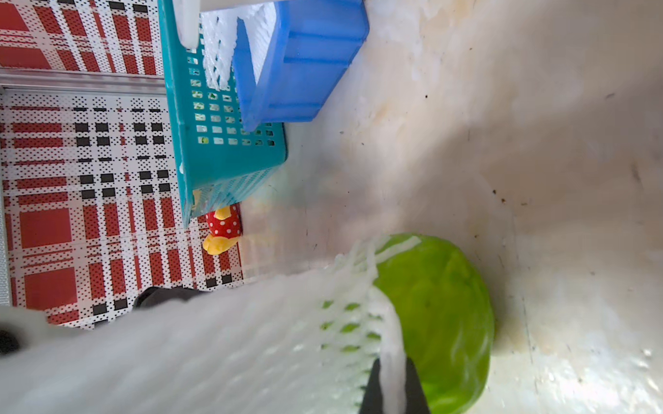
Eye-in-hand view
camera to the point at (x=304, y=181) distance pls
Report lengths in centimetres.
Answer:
35 cm.
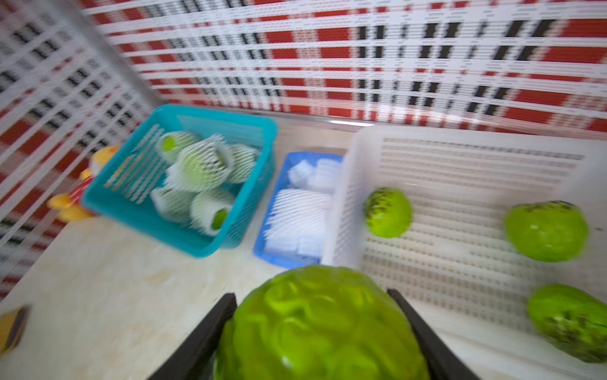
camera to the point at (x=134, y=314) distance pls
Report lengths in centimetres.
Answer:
39 cm.
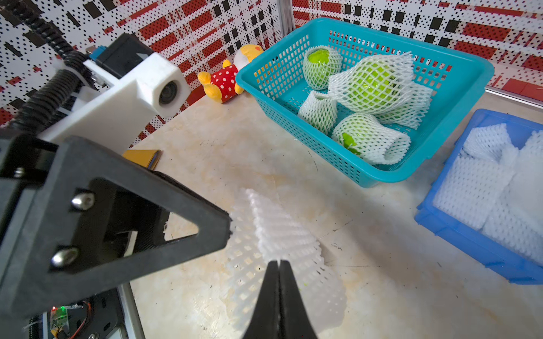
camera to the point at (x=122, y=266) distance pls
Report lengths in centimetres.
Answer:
8 cm.
